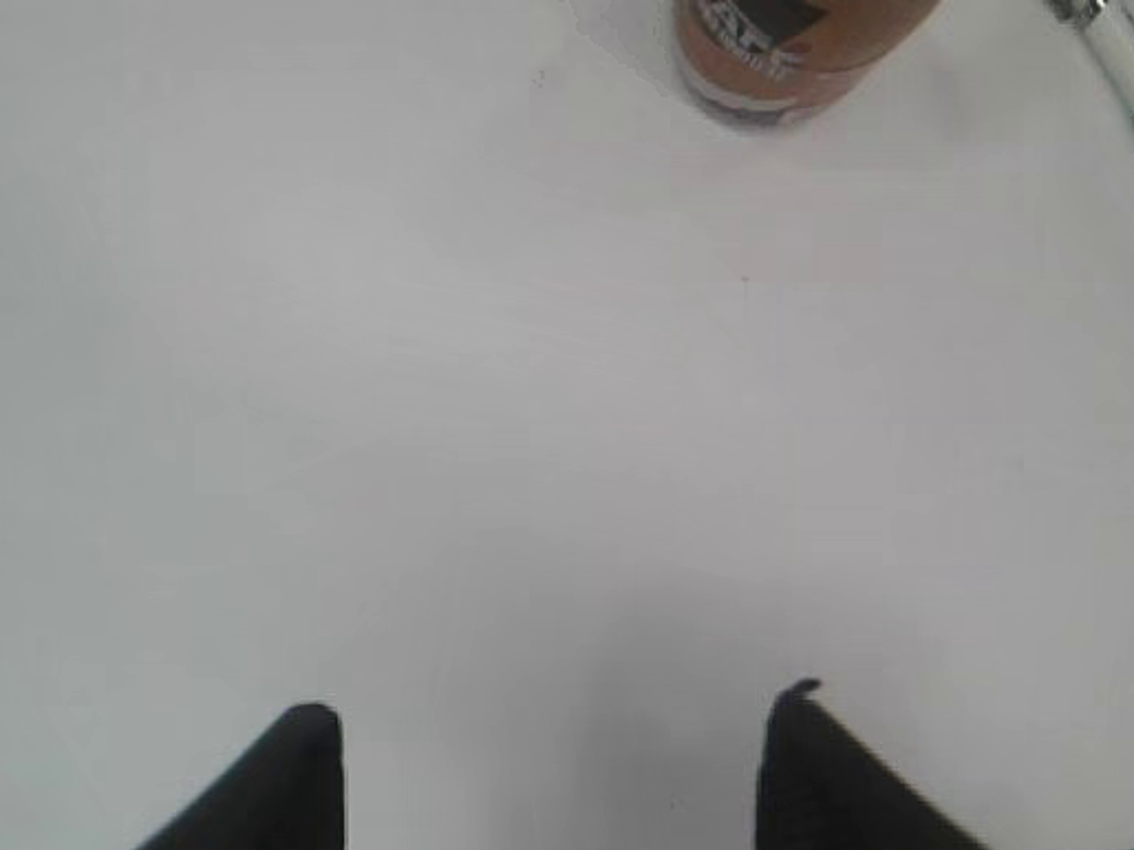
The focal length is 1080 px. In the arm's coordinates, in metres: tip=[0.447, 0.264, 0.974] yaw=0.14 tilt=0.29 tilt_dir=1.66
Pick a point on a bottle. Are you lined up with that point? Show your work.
Bottle: at (773, 60)
Spot straight below the gripper: (532, 539)
Offset right in the picture ≈ 0.056 m
Offset up in the picture ≈ 0.124 m
Picture right, in the arm's axes = (cos(yaw), sin(yaw)) = (cos(0.14), sin(0.14)) = (0.990, 0.140)
Picture up, in the arm's axes = (-sin(yaw), cos(yaw)) = (-0.140, 0.990)
Move = offset right × picture right + offset up × picture up = 0.056 × (0.990, 0.140) + 0.124 × (-0.140, 0.990) = (0.038, 0.131) m
Target = tip + move = (0.447, 0.264) + (0.038, 0.131) = (0.485, 0.395) m
Distance to move = √(0.038² + 0.131²) = 0.136 m
Lined up (within 0.02 m)? 0.136 ≥ 0.02, so no
